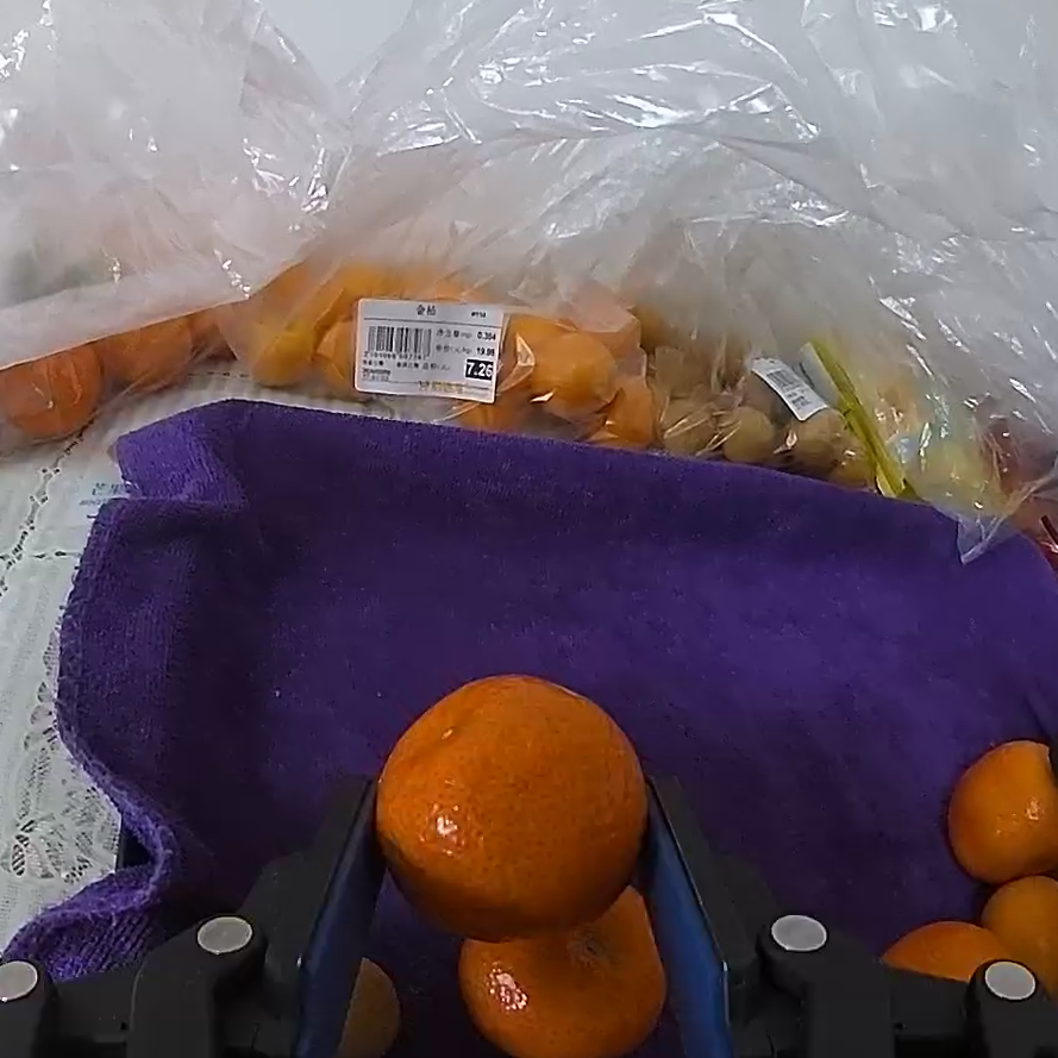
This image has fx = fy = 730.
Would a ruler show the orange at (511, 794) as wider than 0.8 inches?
Yes
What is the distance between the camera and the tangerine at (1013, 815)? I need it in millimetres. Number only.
163
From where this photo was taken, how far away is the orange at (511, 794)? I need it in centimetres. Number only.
9.8
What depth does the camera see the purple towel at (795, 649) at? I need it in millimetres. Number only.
234
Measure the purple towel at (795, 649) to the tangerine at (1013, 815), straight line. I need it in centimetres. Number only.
9.4
